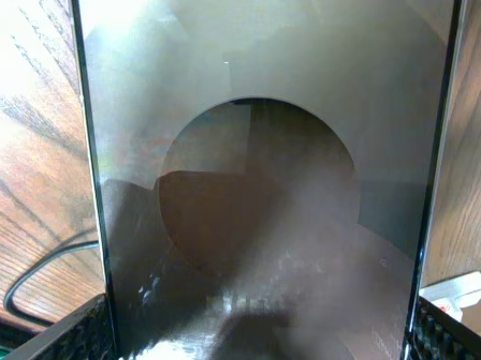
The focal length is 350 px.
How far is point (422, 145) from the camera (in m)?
0.075
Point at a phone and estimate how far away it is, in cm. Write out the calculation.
Location: (264, 101)
Edge pixels: (95, 192), (432, 192)
Size in the image = 432 - 95 = 337 px
True size ≈ 7.6 cm
Distance from the camera = focal length * true size / size in the image = 350 * 7.6 / 337 = 7.9 cm
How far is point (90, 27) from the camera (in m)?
0.069
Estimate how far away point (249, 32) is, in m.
0.070
